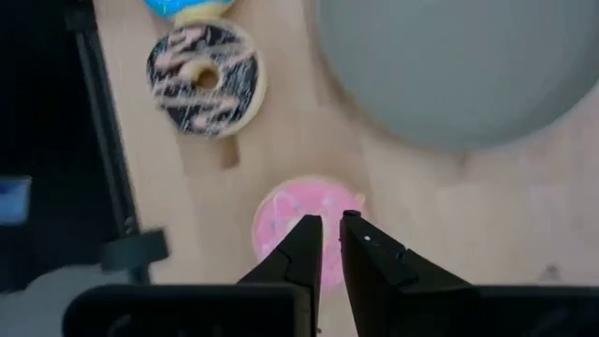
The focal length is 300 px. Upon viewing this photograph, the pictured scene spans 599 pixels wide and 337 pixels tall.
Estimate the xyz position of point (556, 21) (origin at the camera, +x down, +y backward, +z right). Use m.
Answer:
(-0.101, -0.203, 0.172)

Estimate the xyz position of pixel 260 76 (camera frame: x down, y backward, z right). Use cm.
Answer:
(-6.3, -20.6, -2.8)

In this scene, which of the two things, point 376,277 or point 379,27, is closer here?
point 376,277

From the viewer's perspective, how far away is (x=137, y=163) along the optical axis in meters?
0.24

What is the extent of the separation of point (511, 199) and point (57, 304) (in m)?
0.37

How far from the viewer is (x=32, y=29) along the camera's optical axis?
23.7cm

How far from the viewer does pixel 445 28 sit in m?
0.21

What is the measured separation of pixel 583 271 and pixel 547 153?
0.09 m

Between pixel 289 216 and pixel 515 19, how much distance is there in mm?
209

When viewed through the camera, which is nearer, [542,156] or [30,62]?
[542,156]

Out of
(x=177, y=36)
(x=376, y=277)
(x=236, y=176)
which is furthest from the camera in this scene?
(x=236, y=176)

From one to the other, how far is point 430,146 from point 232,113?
14.0 cm

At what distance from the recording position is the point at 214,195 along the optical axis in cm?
23.4

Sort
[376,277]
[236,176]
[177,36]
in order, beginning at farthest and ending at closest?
[236,176]
[177,36]
[376,277]

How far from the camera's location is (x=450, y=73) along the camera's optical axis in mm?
214

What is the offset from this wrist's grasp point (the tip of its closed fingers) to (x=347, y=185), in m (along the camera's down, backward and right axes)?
(-0.006, -0.117, 0.024)

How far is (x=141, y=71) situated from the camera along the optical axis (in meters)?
0.23

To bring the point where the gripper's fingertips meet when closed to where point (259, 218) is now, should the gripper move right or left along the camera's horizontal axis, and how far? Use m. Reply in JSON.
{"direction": "left", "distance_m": 0.040}

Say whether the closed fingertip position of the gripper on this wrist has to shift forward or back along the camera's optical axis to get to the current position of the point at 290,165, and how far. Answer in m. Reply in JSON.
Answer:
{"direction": "forward", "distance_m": 0.120}

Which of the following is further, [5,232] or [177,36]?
[5,232]

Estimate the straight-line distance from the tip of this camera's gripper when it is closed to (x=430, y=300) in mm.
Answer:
63

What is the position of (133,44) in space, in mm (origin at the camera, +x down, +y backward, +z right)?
(-97, -233, -131)

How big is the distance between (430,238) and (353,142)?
9.2 cm

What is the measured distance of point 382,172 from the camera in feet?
0.74

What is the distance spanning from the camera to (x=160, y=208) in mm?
238

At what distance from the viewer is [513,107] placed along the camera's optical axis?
0.21 metres

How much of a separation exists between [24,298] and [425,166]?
0.34 m
